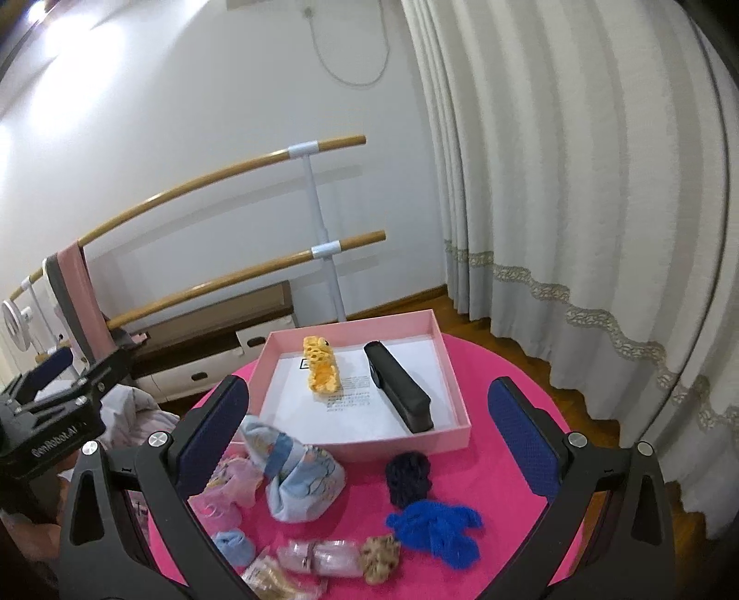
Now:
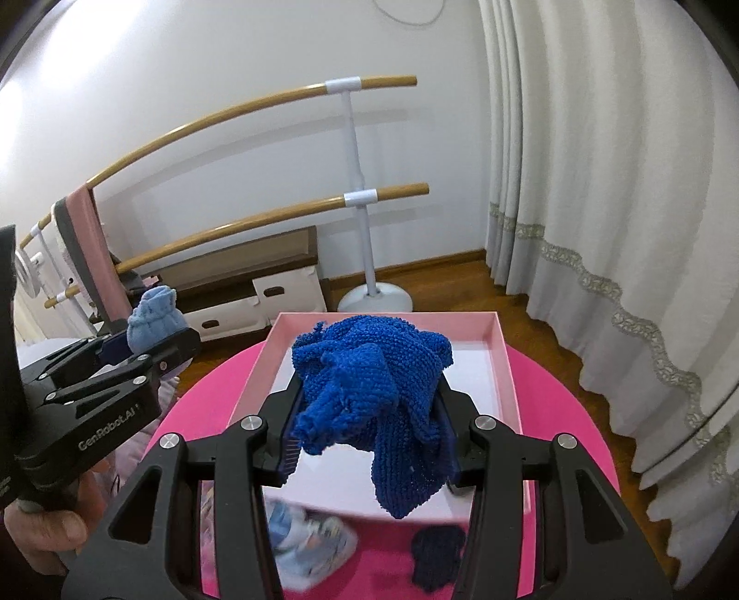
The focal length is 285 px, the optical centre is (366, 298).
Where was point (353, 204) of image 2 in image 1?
[320, 256]
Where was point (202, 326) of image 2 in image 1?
[192, 378]
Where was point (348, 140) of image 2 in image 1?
[311, 198]
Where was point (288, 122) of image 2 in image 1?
[257, 186]
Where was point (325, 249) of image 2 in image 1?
[299, 300]
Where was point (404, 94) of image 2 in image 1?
[356, 152]
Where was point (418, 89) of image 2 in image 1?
[367, 147]
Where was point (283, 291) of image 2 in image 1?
[264, 341]
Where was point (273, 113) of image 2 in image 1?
[242, 178]
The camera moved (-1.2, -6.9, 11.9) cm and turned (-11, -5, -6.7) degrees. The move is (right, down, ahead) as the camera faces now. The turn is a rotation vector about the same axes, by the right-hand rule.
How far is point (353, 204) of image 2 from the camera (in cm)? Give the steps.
In image 1: (320, 256)
Lens distortion: small
With the camera's turn undone = (320, 256) rotated by (11, 5, 6.7) degrees = (352, 195)
Shift in y = 195 - 204 = -9 px, too small to triangulate
Estimated depth ≈ 104.9 cm
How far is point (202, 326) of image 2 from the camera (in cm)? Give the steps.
In image 1: (192, 378)
Lens distortion: too large to triangulate
Estimated depth ≈ 123.8 cm
